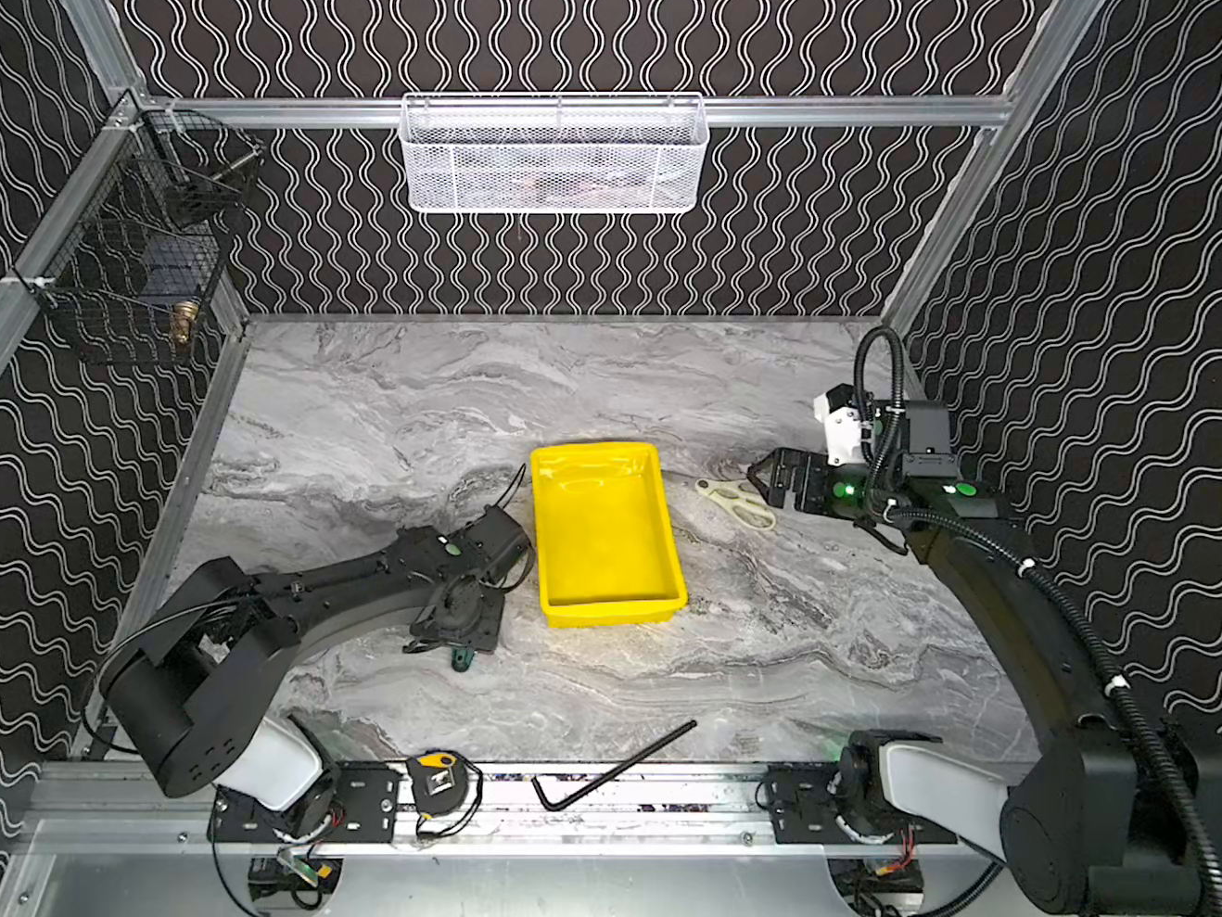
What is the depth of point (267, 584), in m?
0.491
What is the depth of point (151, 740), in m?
0.436
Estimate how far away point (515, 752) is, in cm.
79.7
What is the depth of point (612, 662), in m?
0.862
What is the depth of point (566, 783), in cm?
78.2
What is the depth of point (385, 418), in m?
1.095
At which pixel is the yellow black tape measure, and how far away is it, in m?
(439, 777), 0.750 m
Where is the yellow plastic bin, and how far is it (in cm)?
(607, 545), 94.0 cm
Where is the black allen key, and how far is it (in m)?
(629, 761), 0.782 m
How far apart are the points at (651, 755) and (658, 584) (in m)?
0.206
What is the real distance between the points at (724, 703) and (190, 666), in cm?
62.2
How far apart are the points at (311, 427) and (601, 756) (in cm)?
63.4
